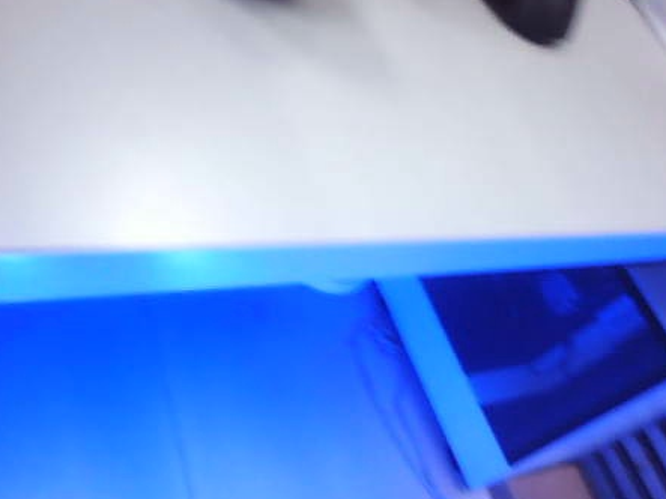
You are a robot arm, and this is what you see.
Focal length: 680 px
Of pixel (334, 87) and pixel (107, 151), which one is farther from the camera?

Pixel (334, 87)

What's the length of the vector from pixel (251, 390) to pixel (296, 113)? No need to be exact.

0.84 meters

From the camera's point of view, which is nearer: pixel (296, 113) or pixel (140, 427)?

Pixel (296, 113)

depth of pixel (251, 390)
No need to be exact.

1.06 meters

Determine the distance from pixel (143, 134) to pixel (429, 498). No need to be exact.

0.98 meters

